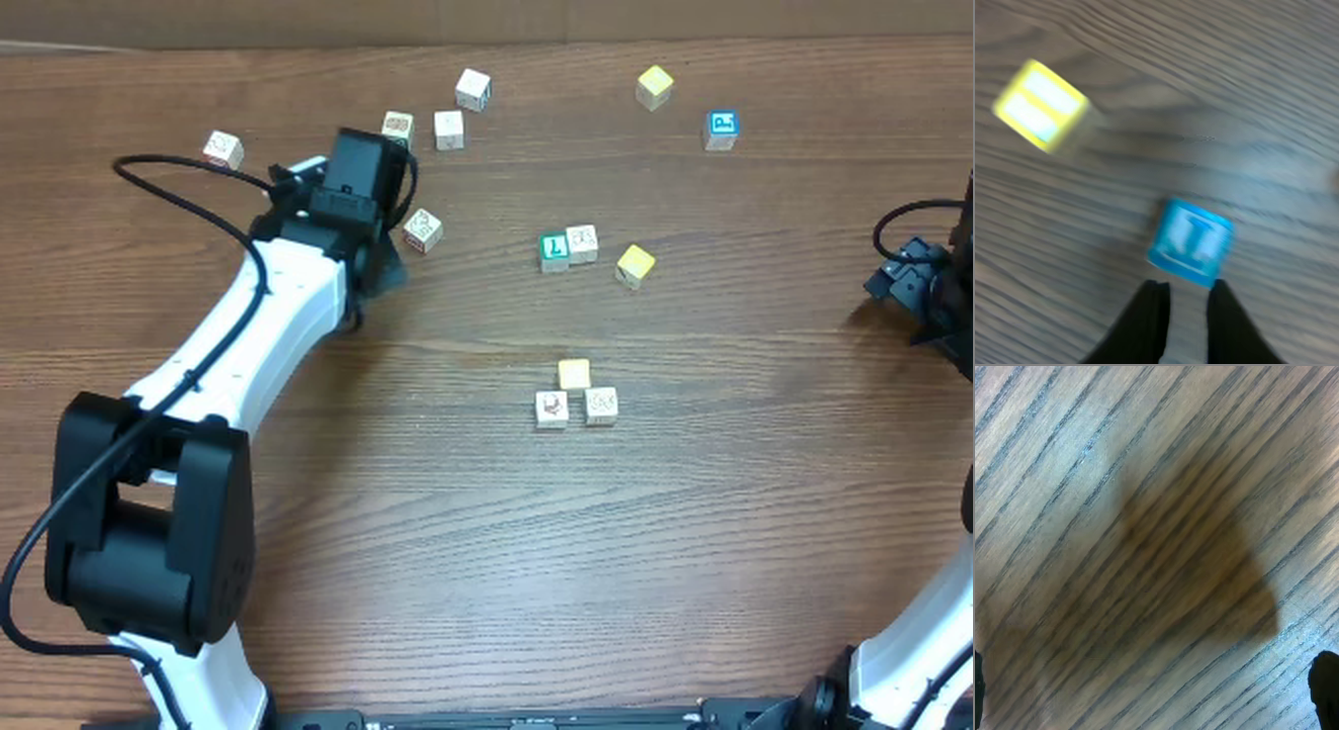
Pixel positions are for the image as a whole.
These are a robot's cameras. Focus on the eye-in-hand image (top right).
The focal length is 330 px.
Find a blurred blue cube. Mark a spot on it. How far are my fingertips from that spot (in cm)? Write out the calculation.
Where the fingertips would meet: at (1174, 299), depth ≈ 9.5 cm
Blurred blue cube: at (1191, 240), depth ≈ 14.4 cm
Ahead = object depth - fingertip depth = 14.4 - 9.5 = 4.9 cm
Right of the fingertips ≈ 0.7 cm
Down from the fingertips ≈ -0.8 cm
Total distance = sqrt(ahead^2 + right^2 + down^2) = sqrt(4.9^2 + 0.7^2 + (-0.8)^2) = 5.0 cm
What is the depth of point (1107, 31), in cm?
17.5
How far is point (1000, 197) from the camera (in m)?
0.172
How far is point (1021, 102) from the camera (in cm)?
14.3
